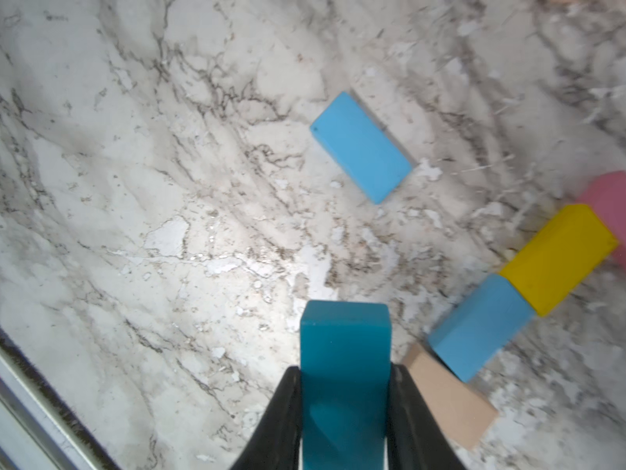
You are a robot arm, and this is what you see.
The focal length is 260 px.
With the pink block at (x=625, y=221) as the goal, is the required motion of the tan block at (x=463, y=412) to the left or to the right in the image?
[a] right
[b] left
a

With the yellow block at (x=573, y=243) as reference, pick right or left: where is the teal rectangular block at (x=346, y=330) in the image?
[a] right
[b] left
b

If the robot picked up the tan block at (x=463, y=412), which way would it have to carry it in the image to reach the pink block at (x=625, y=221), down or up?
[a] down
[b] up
b

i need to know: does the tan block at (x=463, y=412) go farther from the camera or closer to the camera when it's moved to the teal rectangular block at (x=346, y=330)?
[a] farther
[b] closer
b

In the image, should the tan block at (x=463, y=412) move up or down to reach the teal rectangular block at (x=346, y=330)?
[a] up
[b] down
a

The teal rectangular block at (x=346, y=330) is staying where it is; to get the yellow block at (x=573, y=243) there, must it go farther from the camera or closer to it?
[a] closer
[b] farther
a

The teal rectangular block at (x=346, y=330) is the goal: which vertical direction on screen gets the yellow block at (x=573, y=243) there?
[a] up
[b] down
b

